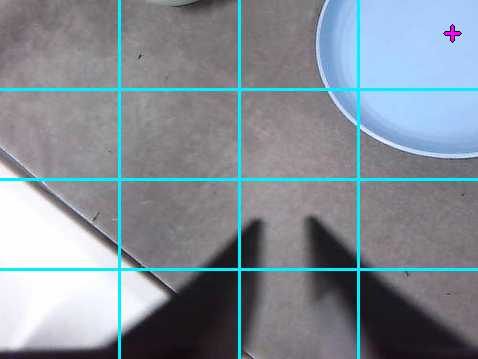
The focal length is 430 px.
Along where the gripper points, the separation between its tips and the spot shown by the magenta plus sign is 9.5 in.
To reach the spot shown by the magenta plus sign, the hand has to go right.
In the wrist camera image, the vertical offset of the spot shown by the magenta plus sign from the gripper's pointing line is 0.7 in up.
